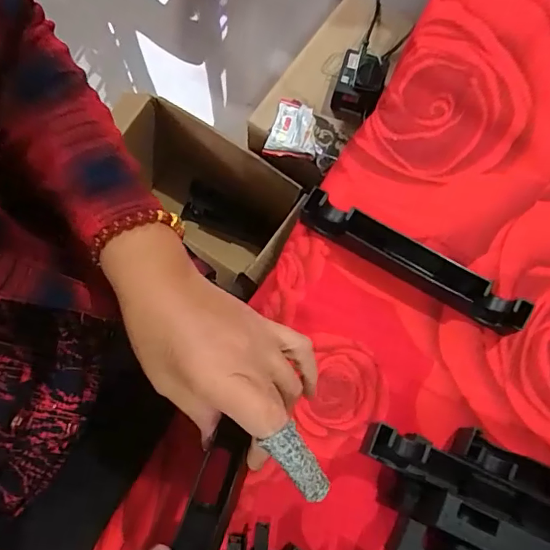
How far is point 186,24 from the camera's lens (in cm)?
173.0

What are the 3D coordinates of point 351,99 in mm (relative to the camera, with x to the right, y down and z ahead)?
(121, -275, 786)

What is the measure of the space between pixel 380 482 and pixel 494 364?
0.136 metres

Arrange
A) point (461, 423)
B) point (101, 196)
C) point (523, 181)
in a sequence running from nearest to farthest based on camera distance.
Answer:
point (101, 196), point (461, 423), point (523, 181)

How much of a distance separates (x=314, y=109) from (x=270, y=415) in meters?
0.670

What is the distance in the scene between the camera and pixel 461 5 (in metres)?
0.486

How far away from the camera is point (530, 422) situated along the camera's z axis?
0.365 m

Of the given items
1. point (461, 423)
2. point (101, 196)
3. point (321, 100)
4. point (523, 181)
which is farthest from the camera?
point (321, 100)

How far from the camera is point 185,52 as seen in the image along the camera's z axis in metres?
1.788

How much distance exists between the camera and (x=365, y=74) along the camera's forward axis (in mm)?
774

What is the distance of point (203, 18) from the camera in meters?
1.692

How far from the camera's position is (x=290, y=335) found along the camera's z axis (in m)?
0.302

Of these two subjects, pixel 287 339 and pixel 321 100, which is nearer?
pixel 287 339

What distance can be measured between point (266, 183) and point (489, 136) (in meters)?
0.470

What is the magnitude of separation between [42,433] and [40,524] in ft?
0.295

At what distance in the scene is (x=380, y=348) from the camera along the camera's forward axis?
378mm

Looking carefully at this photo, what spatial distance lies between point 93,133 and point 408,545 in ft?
1.111

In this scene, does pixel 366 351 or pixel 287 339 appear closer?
pixel 287 339

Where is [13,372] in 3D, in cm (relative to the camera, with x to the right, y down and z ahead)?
(-17.2, 6.5, 28.7)

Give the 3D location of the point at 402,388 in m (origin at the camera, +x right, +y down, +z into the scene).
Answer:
(0.102, 0.093, 0.365)

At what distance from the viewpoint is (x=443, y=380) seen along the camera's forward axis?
0.371 meters

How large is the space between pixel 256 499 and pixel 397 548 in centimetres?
10.8
